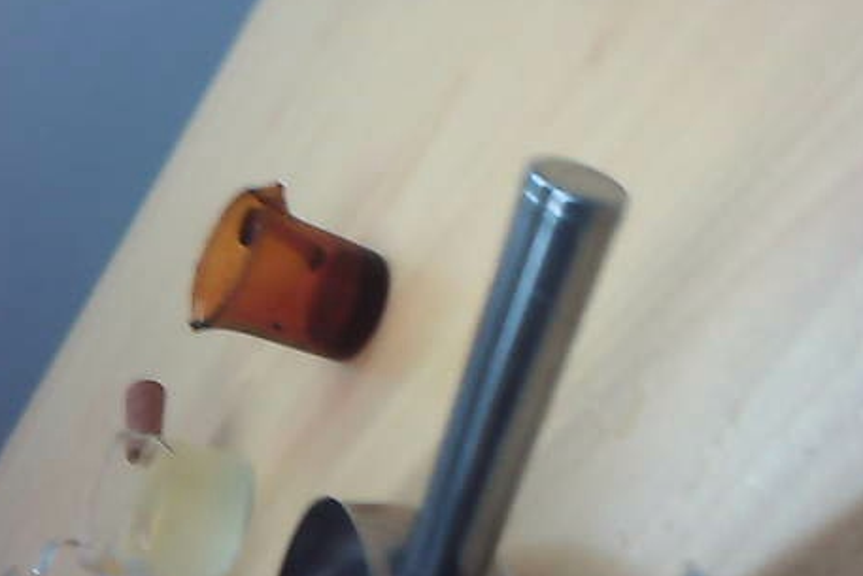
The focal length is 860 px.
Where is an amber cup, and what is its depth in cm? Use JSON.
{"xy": [289, 276], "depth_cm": 32.9}
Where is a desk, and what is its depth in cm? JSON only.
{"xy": [795, 93], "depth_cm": 22.0}
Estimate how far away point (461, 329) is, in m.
0.303
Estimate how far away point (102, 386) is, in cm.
66.7
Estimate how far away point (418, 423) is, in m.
0.304
